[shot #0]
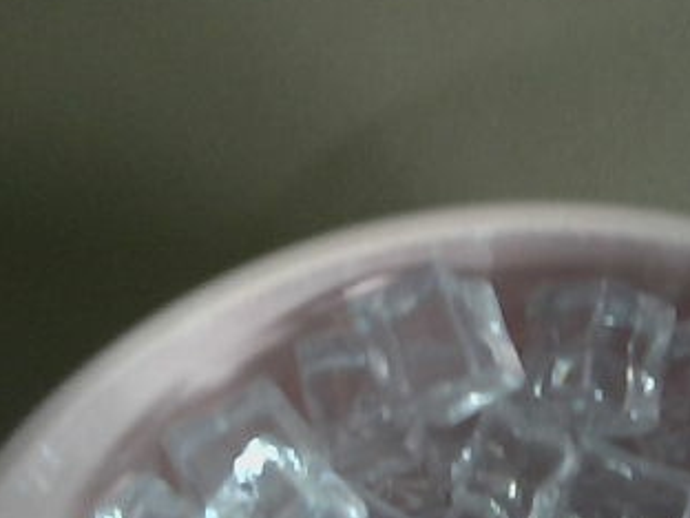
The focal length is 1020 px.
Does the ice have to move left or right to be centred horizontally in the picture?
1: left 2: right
1
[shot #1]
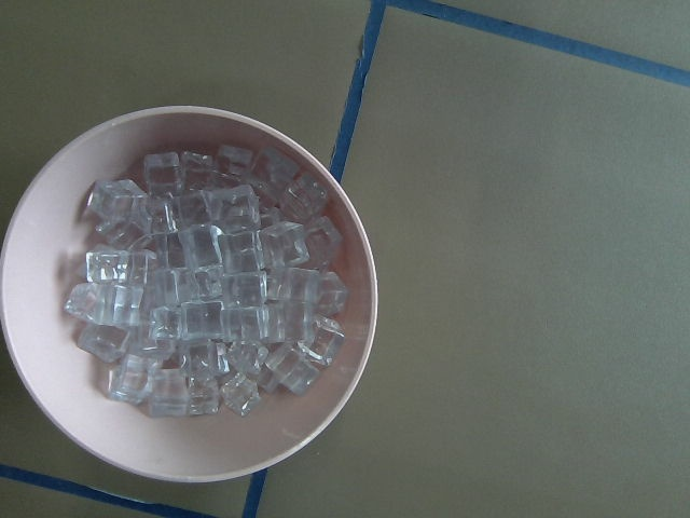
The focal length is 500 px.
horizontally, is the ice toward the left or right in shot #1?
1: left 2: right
1
